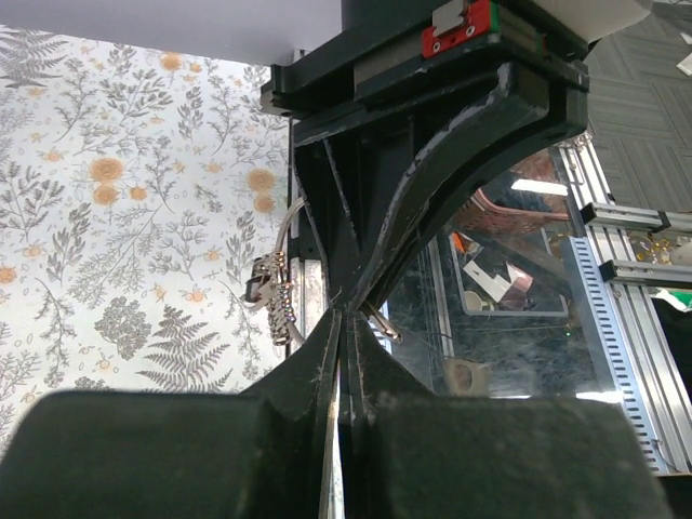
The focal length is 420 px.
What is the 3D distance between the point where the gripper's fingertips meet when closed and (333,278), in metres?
0.040

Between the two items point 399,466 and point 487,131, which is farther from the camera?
point 487,131

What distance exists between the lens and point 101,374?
0.450 meters

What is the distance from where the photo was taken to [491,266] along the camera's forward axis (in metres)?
0.646

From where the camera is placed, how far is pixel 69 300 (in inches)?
18.71

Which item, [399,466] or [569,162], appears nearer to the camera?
[399,466]

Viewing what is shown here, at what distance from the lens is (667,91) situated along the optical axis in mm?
2615

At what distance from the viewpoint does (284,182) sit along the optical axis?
2.021 feet

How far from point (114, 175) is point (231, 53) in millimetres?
314

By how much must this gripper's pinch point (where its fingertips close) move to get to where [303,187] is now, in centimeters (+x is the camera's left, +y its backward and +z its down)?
(1.6, -3.0, -5.2)

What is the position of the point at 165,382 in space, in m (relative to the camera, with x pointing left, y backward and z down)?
(0.202, -0.462, 0.129)

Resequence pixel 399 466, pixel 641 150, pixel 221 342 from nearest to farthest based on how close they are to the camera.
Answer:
pixel 399 466, pixel 221 342, pixel 641 150

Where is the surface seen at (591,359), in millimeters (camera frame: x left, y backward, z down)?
(-361, -617, 140)

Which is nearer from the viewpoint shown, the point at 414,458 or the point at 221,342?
the point at 414,458

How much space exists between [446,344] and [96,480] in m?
0.564

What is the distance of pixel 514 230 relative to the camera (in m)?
0.690

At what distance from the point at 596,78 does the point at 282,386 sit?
10.021ft

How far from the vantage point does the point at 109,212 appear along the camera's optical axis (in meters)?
0.532

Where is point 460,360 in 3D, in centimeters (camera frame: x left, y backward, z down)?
(-14.9, -56.1, 12.7)

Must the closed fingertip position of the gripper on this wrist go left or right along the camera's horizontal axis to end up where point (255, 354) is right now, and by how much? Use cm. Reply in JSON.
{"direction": "left", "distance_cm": 10.6}

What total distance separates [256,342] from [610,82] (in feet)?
9.436

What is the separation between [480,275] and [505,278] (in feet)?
0.140

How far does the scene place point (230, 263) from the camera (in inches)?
21.31

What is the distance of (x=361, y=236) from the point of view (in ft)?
0.561

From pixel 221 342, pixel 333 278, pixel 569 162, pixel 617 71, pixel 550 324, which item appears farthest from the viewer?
pixel 617 71

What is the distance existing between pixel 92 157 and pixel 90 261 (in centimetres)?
15.7

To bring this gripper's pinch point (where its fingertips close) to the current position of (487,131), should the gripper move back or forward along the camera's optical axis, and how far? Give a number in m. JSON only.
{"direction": "back", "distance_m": 0.027}
